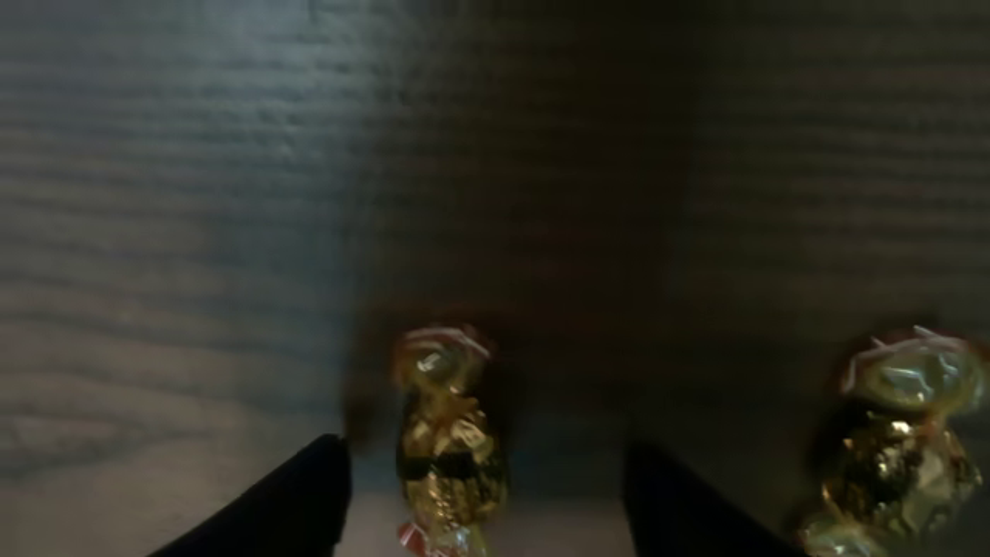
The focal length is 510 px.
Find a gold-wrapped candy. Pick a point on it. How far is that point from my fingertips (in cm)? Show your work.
Where the fingertips would meet: at (493, 439), depth: about 9.9 cm
Gold-wrapped candy: at (452, 458), depth: about 8.2 cm
Ahead = object depth - fingertip depth = 8.2 - 9.9 = -1.7 cm
Right of the fingertips: about -0.7 cm
Down from the fingertips: about -0.2 cm
Total distance = sqrt(ahead^2 + right^2 + down^2) = sqrt((-1.7)^2 + (-0.7)^2 + (-0.2)^2) = 1.8 cm
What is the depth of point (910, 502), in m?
0.087
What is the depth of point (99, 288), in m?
0.086
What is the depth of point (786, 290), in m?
0.086
